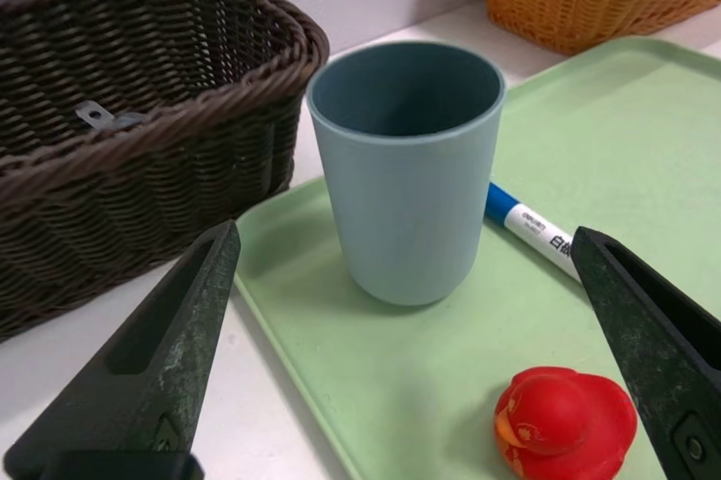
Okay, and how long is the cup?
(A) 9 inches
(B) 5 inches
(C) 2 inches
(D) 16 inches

(B)

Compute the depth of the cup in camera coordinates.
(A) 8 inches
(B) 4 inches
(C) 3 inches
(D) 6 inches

(D)

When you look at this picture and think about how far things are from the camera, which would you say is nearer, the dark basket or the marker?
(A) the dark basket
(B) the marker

(A)

